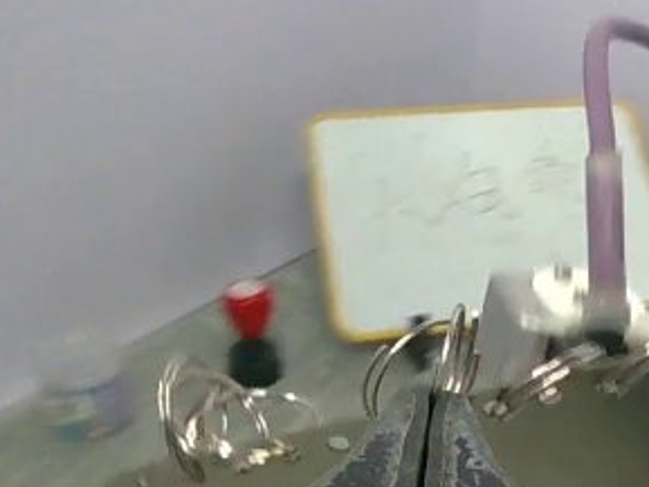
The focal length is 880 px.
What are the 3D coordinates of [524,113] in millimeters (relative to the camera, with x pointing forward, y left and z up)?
(778, -179, 116)

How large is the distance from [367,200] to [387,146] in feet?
0.188

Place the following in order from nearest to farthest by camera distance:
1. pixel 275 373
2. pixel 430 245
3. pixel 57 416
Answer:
pixel 57 416, pixel 275 373, pixel 430 245

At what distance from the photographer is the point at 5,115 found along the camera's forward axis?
0.622m

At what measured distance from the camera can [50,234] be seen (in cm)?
67.3

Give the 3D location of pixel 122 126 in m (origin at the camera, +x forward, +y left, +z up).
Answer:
(0.688, 0.145, 0.084)

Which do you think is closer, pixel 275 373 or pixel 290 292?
pixel 275 373

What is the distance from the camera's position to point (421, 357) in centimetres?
66.3

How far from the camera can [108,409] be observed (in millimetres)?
617

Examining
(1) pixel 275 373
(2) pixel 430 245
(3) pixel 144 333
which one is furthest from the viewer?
(3) pixel 144 333

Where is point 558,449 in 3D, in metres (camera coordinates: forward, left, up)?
(0.206, -0.057, -0.050)

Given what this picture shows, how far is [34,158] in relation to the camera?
0.647 metres

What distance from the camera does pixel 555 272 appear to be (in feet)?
0.808

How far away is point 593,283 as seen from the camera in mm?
230

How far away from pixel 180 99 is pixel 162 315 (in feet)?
0.598

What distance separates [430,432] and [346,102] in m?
0.746

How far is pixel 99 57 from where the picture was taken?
2.157 feet

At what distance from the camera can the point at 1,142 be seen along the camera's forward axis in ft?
2.050

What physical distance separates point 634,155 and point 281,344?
1.148ft

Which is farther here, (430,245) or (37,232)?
(430,245)

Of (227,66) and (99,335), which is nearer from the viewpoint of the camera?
(99,335)

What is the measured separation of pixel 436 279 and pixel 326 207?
0.107m

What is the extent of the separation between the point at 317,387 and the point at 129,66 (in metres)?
0.269
